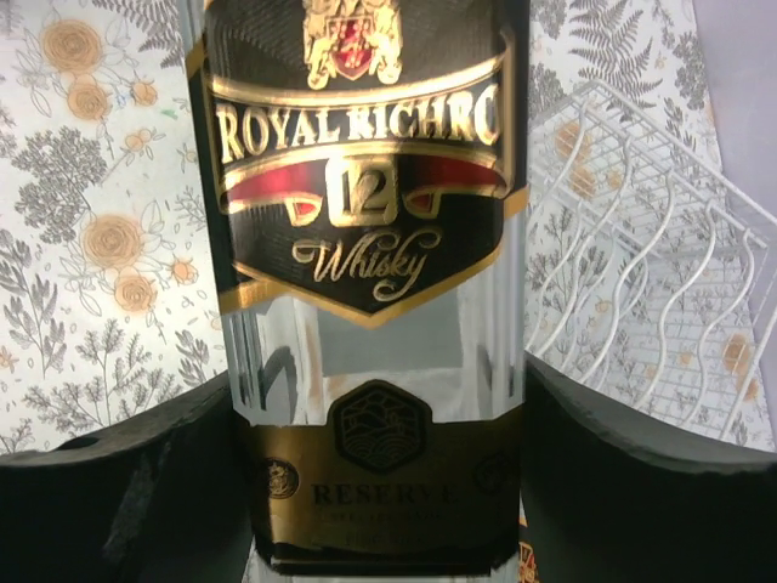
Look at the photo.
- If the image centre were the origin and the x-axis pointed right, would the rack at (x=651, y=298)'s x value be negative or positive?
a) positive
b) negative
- a
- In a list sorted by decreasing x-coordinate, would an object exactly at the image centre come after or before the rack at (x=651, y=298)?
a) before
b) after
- b
